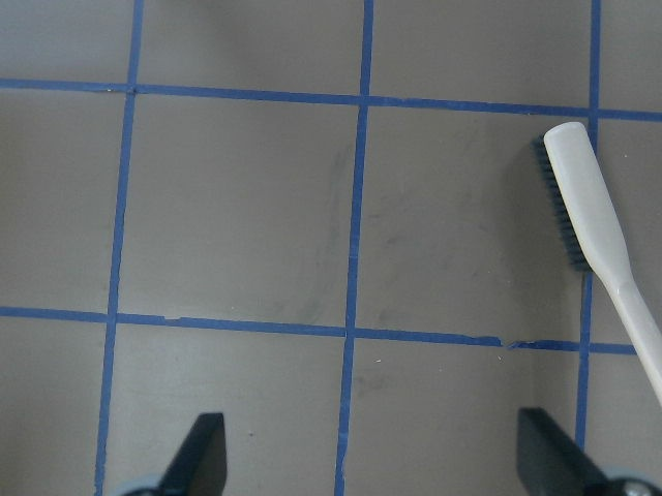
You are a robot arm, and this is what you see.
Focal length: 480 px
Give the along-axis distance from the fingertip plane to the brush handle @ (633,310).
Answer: About 26.2 cm.
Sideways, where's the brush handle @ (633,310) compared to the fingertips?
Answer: Right: 25.4 cm.
